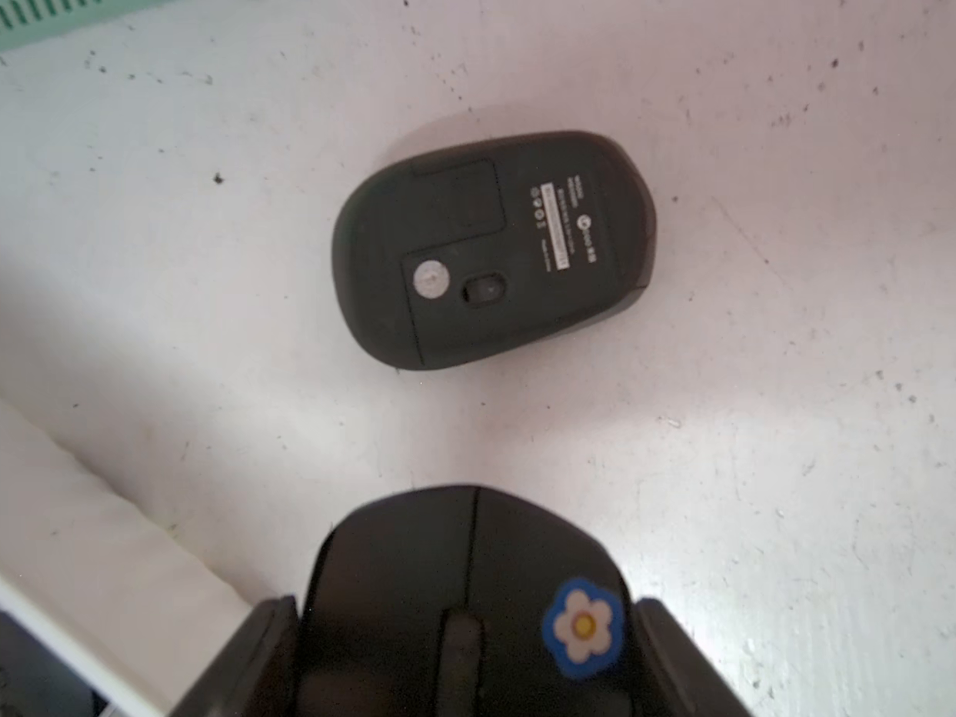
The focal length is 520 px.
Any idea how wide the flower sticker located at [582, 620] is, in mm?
12mm

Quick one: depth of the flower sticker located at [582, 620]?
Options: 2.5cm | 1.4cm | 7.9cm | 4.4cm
7.9cm

